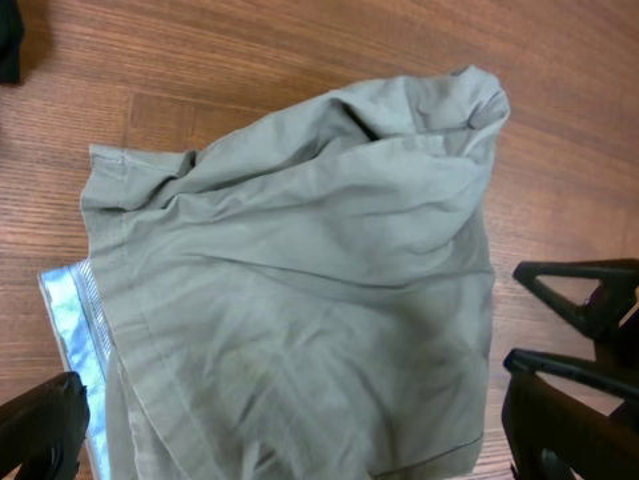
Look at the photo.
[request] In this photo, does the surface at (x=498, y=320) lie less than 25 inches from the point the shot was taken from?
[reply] yes
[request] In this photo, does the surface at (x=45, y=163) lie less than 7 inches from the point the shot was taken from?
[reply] no
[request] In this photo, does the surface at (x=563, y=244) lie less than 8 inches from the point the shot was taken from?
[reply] no
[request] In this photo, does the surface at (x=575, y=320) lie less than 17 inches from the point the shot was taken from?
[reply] yes
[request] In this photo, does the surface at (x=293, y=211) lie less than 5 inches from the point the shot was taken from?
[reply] no
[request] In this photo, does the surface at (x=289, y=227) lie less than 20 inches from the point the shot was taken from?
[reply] yes
